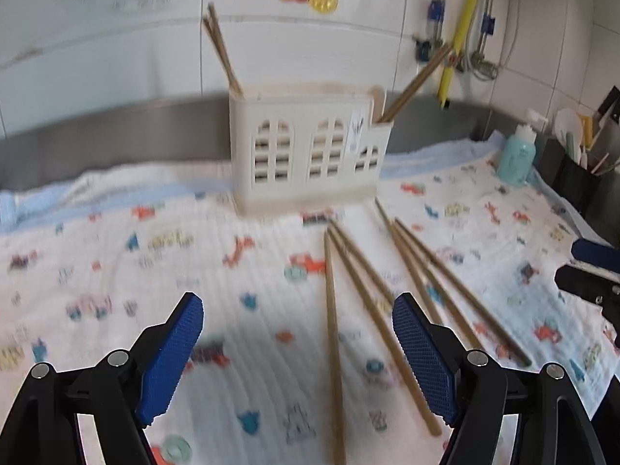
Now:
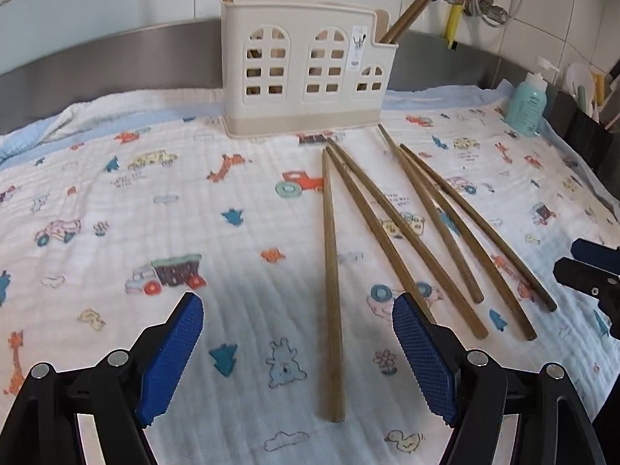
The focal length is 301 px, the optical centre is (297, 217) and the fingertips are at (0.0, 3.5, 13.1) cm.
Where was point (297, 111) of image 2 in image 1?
[301, 193]
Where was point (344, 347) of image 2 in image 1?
[343, 408]
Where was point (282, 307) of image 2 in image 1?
[293, 379]
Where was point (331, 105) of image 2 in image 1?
[332, 185]
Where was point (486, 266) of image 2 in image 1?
[467, 333]
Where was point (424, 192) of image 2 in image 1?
[415, 269]
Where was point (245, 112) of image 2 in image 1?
[253, 196]
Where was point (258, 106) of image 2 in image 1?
[265, 191]
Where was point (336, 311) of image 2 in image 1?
[338, 381]
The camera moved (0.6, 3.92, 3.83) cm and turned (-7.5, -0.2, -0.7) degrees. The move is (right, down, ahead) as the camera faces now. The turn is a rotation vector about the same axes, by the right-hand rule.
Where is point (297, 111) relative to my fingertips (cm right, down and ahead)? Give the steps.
Match in image 1: (301, 193)
Lens distortion: too large to triangulate
Depth by eye: about 30.3 cm
Right of the camera: about 0.0 cm
Down from the camera: about -11.2 cm
Offset = (right, down, depth) - fingertips = (0.0, -11.2, 30.3) - (0.0, 3.5, 13.1) = (0.0, -14.7, 17.2) cm
Would the fingertips close on that exact spot? no
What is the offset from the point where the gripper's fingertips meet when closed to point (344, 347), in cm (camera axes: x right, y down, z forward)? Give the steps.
Match in image 1: (343, 408)
Lens distortion: too large to triangulate
Depth by eye: about 15.5 cm
Right of the camera: about 2.6 cm
Down from the camera: about 7.2 cm
Offset = (right, down, depth) - fingertips = (2.6, 7.2, 15.5) - (0.0, 3.5, 13.1) = (2.6, 3.7, 2.4) cm
Would the fingertips close on that exact spot? no
